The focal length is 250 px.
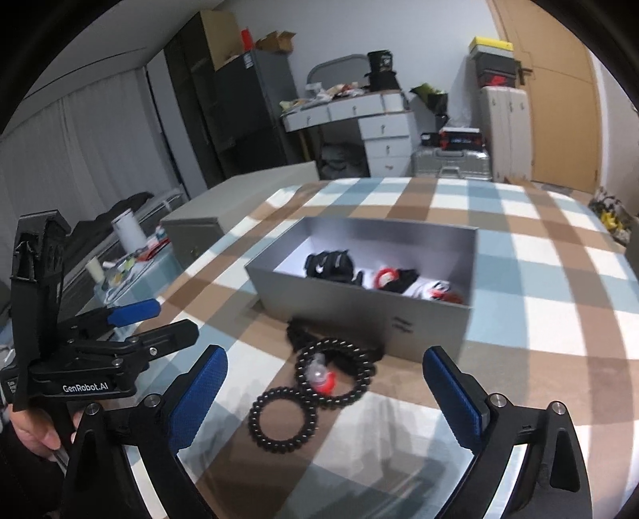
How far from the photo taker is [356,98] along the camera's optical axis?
4.289ft

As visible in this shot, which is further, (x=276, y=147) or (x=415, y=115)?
(x=276, y=147)

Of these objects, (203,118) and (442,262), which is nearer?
(442,262)

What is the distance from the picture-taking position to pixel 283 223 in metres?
0.437

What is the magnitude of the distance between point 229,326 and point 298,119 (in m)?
1.850

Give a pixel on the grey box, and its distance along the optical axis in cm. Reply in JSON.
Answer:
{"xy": [359, 303], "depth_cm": 15.7}

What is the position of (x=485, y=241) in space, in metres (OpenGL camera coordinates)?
(0.197, 0.045, -0.258)

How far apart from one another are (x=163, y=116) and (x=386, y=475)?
140.20 inches

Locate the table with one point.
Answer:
(538, 319)

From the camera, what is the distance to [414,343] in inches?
6.04

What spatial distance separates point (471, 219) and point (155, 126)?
139.69 inches

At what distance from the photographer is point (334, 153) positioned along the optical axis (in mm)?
1842

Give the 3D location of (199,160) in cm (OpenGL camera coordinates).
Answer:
(-148.8, 136.8, -236.3)

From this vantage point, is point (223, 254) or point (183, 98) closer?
point (223, 254)

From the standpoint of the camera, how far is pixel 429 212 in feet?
1.139

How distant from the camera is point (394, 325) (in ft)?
0.501

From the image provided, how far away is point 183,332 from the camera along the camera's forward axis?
0.138 m

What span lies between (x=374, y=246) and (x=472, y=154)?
1.252m

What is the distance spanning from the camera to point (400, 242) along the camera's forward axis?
0.731 ft
